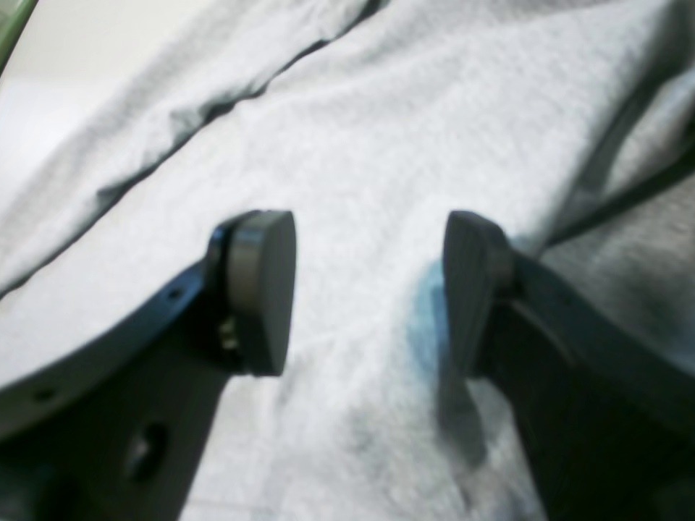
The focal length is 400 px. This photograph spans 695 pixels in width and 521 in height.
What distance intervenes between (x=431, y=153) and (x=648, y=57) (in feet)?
0.289

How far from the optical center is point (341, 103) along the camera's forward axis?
220mm

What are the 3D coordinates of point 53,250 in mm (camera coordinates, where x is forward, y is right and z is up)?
(334, -240, 8)

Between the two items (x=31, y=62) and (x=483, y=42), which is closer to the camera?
(x=483, y=42)

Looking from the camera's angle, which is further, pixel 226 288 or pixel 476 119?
pixel 476 119

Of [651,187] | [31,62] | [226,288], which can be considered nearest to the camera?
[226,288]

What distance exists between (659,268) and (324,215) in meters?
0.144

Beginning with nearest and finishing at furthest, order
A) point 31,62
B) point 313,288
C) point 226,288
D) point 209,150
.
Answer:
1. point 226,288
2. point 313,288
3. point 209,150
4. point 31,62

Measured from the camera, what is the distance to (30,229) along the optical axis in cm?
35.8

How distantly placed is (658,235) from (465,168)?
0.076m

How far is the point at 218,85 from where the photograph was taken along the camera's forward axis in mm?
278

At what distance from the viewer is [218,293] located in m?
0.084

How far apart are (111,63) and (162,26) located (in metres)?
0.070

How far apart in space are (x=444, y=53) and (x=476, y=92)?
0.031 m

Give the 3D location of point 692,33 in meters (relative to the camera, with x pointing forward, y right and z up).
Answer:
(0.140, 0.129, 0.085)

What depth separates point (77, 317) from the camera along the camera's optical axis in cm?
29.7

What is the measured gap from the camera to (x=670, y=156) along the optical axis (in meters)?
0.135

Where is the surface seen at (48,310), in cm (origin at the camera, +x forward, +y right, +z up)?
(31.6, -23.0, -3.8)

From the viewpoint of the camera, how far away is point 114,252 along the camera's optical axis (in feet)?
0.969

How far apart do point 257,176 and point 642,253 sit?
0.198 meters

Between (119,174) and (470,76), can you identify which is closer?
(470,76)

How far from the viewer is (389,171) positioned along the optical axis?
196mm

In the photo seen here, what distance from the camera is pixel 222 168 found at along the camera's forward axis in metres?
0.262
